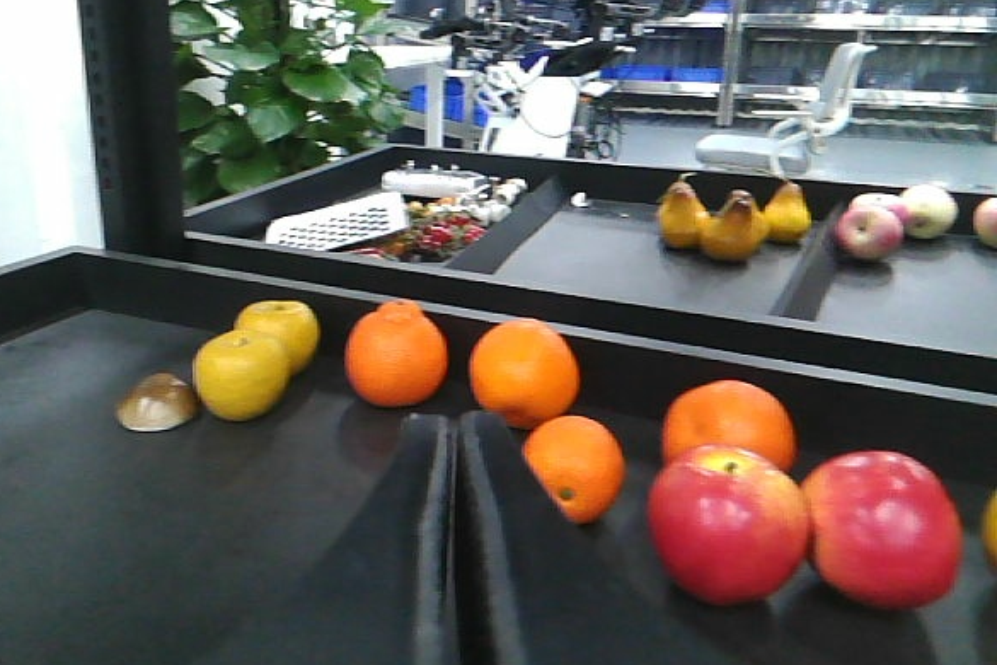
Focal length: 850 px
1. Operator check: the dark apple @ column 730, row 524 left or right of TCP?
I'm going with right.
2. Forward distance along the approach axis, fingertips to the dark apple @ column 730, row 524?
The dark apple @ column 730, row 524: 30.3 cm.
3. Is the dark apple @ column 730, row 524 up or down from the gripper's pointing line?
Move the gripper down.
